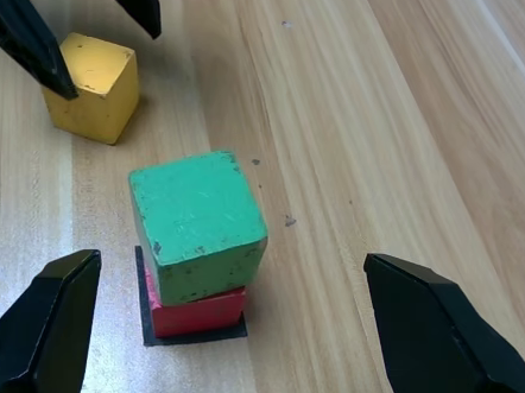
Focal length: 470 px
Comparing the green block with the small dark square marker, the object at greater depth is the small dark square marker.
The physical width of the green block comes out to 4 centimetres.
